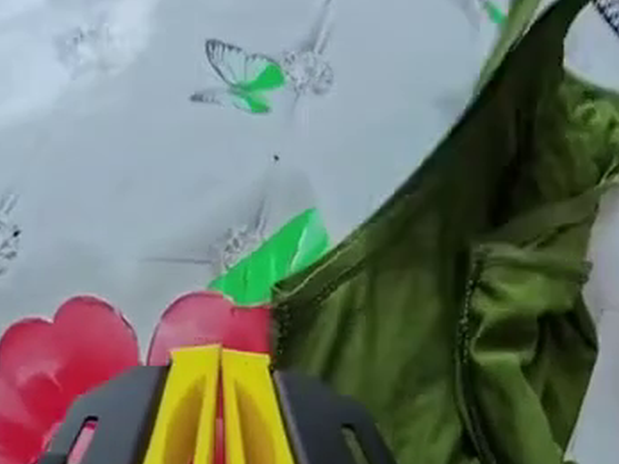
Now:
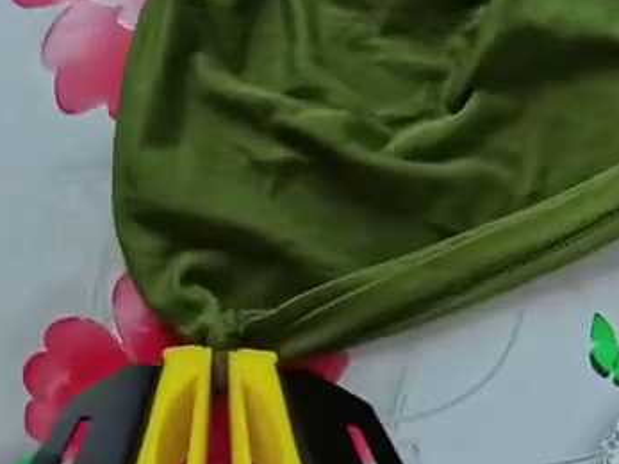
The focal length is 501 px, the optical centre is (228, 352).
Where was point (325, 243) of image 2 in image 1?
out of view
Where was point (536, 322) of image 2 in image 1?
out of view
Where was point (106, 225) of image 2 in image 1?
out of view
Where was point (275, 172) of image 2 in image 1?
out of view
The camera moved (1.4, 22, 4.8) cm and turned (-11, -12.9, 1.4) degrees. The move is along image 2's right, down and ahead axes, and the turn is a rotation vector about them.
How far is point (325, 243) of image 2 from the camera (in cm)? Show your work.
In image 1: out of view, so can't triangulate
Depth by eye: about 19.0 cm
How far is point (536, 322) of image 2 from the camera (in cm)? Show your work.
In image 1: out of view, so can't triangulate
Depth by eye: about 19.0 cm
